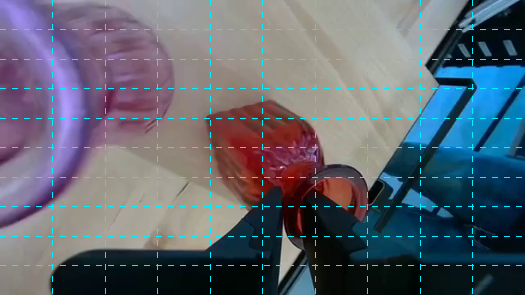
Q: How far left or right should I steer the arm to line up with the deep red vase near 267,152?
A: Left by 0.009 meters
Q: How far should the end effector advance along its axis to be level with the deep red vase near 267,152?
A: 0.018 meters
